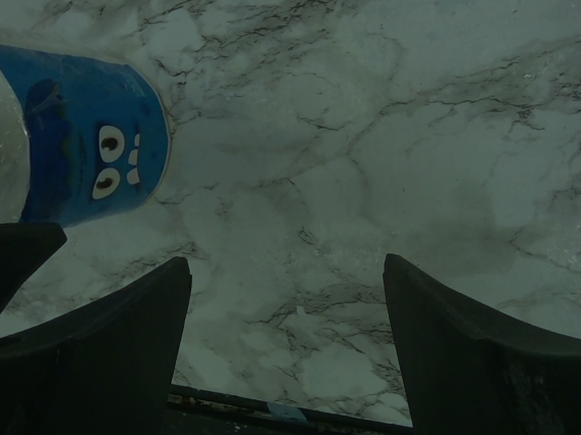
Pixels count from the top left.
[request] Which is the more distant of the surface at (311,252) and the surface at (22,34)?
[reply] surface at (22,34)
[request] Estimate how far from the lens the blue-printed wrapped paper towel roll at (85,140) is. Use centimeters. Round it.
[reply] 22
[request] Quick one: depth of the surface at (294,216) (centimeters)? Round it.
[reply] 26
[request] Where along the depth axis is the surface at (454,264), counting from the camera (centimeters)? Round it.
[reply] 22
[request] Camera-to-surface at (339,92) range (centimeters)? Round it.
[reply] 23
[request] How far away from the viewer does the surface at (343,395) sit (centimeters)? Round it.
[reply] 27
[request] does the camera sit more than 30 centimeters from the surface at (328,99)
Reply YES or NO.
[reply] NO
